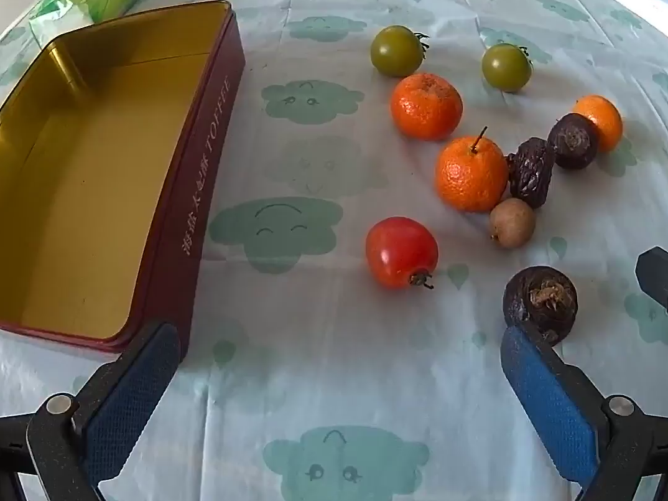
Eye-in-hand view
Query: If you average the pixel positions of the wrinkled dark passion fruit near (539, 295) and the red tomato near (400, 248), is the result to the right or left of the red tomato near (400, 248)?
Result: right
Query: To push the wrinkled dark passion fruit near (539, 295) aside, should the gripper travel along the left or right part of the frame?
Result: right
